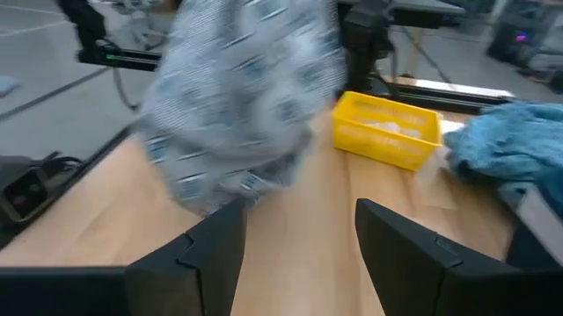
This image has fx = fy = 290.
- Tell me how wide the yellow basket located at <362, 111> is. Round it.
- about 15cm
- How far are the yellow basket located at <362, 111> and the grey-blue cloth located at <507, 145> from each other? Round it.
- about 21cm
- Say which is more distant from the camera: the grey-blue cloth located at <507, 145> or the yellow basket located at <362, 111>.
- the yellow basket
